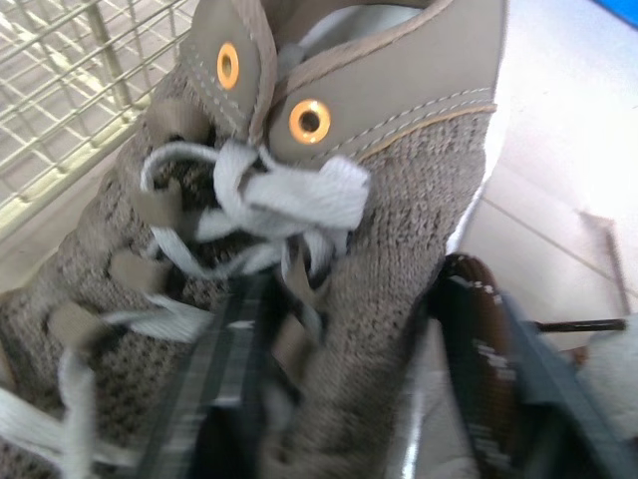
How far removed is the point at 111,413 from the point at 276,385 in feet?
0.116

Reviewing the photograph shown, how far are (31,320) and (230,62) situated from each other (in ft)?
0.229

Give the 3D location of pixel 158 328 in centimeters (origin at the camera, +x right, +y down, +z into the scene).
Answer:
(-3.5, 1.9, 8.4)

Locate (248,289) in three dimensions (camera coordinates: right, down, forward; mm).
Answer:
(-14, 10, 80)

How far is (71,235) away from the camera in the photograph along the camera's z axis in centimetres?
9.5

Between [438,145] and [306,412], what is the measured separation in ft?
0.191

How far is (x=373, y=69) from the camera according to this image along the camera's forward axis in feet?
0.243

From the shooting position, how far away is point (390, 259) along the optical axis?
0.241ft

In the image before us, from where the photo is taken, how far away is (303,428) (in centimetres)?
7.2

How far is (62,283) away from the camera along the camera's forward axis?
0.085 meters

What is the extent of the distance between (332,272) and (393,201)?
0.019m

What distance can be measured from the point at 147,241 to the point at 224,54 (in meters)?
0.042

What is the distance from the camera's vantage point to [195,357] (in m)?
0.067

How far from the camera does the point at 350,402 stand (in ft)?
0.232

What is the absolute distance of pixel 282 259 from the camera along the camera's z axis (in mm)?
81

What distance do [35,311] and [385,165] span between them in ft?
0.266

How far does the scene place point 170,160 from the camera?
7.8cm

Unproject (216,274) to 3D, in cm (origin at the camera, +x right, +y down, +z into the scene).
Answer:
(-2.2, 0.7, 8.5)
